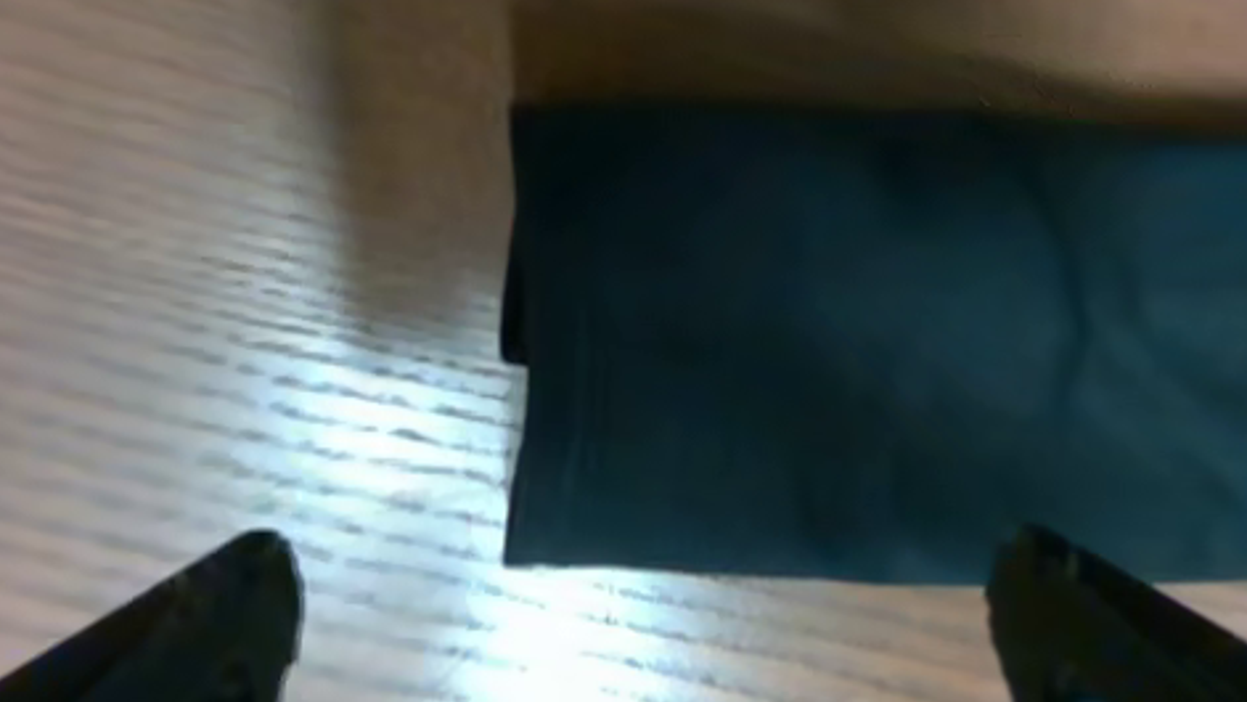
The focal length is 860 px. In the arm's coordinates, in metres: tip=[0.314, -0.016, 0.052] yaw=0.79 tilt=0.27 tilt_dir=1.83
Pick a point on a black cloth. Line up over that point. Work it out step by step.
Black cloth: pixel (896, 335)
Spot straight below the gripper: (598, 400)
Error right in the picture ≈ 0.053 m
Error up in the picture ≈ 0.009 m
Picture right, in the arm's axes = (cos(yaw), sin(yaw)) = (cos(0.79), sin(0.79)) = (0.704, 0.710)
Picture up, in the arm's axes = (-sin(yaw), cos(yaw)) = (-0.710, 0.704)
Move = error right · picture right + error up · picture up = 0.053 · (0.704, 0.710) + 0.009 · (-0.710, 0.704) = (0.031, 0.044) m
Target = tip + move = (0.314, -0.016) + (0.031, 0.044) = (0.345, 0.028) m
Distance to move = √(0.031² + 0.044²) = 0.054 m
Lined up before the move (within 0.02 m)? 0.054 ≥ 0.02, so no
